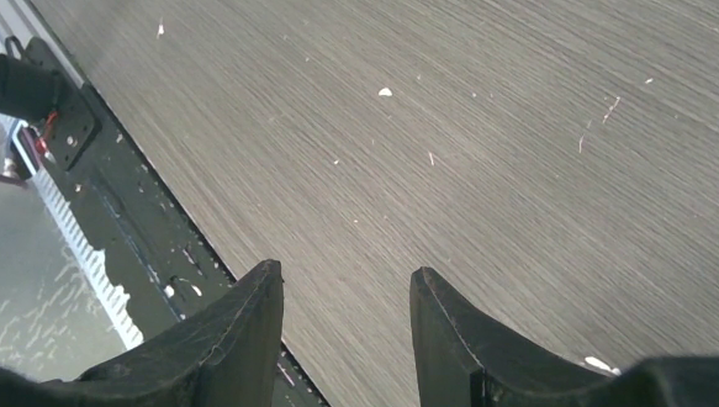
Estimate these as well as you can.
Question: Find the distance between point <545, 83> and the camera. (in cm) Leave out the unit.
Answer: 34

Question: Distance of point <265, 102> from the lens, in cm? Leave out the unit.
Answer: 45

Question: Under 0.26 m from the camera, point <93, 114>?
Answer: no

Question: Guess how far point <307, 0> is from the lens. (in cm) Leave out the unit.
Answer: 45

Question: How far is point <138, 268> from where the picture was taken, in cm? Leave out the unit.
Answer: 49

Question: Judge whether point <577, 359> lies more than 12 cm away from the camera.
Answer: yes

